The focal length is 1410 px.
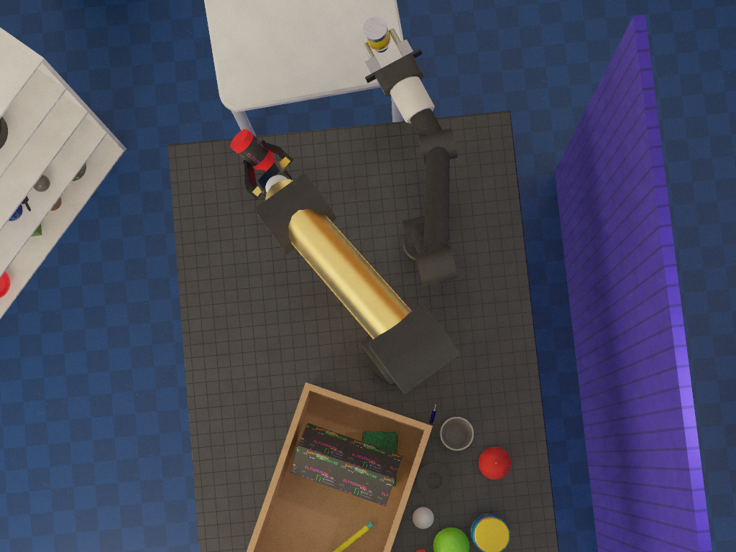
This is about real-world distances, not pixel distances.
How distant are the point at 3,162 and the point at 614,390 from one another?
1.403 metres

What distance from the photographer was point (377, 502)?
2.726m

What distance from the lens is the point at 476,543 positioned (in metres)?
2.682

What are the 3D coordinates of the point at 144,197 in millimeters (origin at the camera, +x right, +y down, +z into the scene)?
(-585, -206, 3686)

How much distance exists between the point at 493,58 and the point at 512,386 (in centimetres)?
117.4

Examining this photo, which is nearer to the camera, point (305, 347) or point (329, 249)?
point (329, 249)

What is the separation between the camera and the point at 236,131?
370.2 cm

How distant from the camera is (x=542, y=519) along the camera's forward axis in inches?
110.52

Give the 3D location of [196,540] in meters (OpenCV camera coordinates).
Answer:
(-0.434, 0.668, 3.569)

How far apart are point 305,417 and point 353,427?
0.099 metres

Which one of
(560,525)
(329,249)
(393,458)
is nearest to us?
(329,249)

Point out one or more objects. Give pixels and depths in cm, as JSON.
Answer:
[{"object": "bottle", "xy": [376, 34], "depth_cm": 264.1}, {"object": "box", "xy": [346, 464], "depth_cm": 269.5}]

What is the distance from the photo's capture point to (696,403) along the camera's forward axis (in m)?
3.577

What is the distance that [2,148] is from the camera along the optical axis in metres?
3.058

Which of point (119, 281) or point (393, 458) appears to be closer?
point (393, 458)

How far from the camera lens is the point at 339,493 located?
9.259 ft

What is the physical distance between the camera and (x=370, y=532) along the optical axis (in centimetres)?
281.0

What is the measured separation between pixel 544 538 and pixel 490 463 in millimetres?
193
